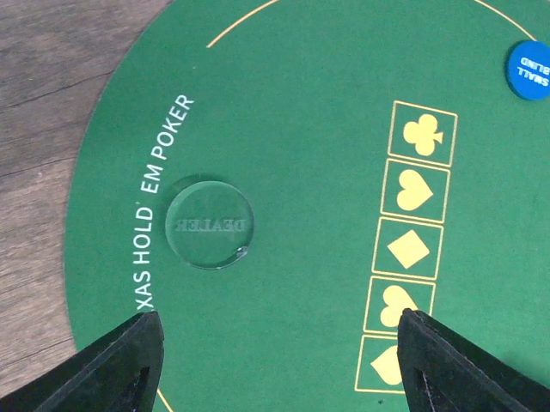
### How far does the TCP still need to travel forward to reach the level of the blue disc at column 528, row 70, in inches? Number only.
9

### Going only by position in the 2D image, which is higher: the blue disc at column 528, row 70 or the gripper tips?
the blue disc at column 528, row 70

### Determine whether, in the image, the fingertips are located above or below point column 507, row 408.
above

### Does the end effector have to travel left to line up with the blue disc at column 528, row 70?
nope

